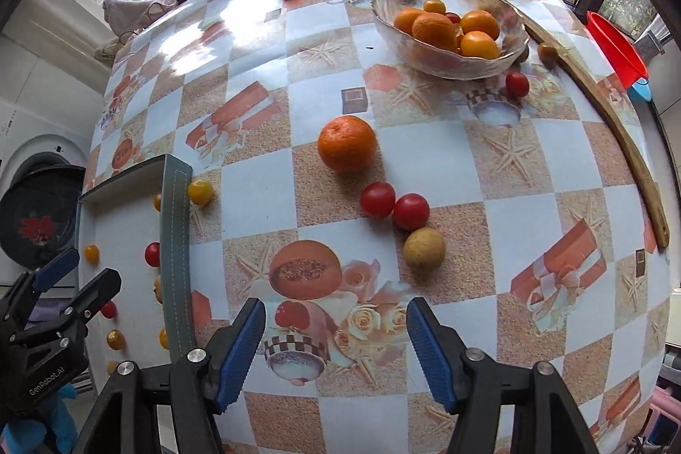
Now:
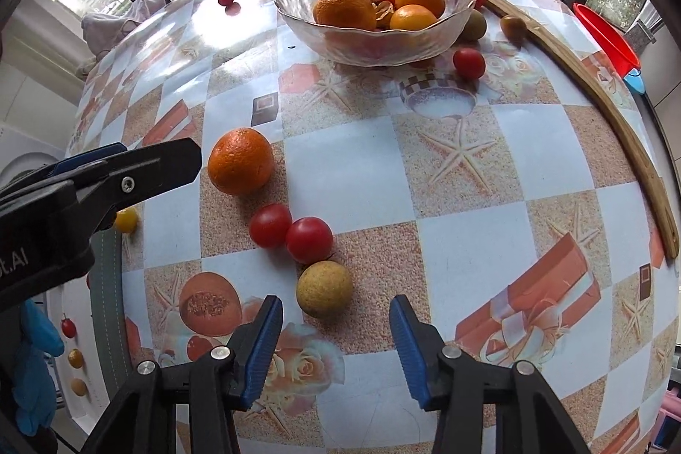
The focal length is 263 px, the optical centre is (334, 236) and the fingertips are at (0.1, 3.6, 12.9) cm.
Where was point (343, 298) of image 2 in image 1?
[442, 255]
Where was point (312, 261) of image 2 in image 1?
[415, 228]
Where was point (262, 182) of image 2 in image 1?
[366, 163]
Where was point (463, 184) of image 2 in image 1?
[514, 177]
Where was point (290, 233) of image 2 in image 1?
[398, 205]
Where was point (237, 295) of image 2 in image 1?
[337, 260]
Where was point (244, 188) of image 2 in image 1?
[353, 167]
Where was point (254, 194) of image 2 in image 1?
[353, 173]
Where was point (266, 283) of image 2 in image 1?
[366, 248]
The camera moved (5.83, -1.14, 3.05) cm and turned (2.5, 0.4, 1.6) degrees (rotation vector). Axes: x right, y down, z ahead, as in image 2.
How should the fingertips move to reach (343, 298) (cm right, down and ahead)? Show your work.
Same point in image 1: (442, 255)
Lens distortion: too large to triangulate
Depth: about 11.2 cm
Right of the camera = (x - centre x) * depth / focal length = (343 - 334) * 11.2 / 263 = 0.4 cm
Down from the camera = (y - centre y) * depth / focal length = (298 - 236) * 11.2 / 263 = 2.6 cm
From the fingertips = (right, down, depth) - fingertips = (0.4, 2.6, 11.2) - (0.1, 3.6, 12.9) = (0.3, -1.0, -1.7) cm
Would closing now pinch that exact spot? maybe
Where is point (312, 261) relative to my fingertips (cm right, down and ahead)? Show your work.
Same point in image 1: (415, 228)
Lens distortion: small
Without the rotation = (415, 228) rotated by (-2.5, -0.4, -1.6) degrees = (413, 237)
Shift in x = 413 - 312 = 101 px
Pixels from centre = 413 - 334 = 79 px
Depth = (focal length * move right - pixels from centre * move ahead) / shift = (263 * 5.83 - 79 * 3.05) / 101 = (1533.29 - 240.95) / 101 = 1292.34 / 101 = 12.8 cm
Right of the camera = (x - centre x) * depth / focal length = (312 - 334) * 12.8 / 263 = -1.1 cm
Down from the camera = (y - centre y) * depth / focal length = (261 - 236) * 12.8 / 263 = 1.2 cm
From the fingertips = (right, down, depth) - fingertips = (-1.1, 1.2, 12.8) - (0.1, 3.6, 12.9) = (-1.2, -2.4, -0.1) cm
Would closing now pinch that exact spot? no
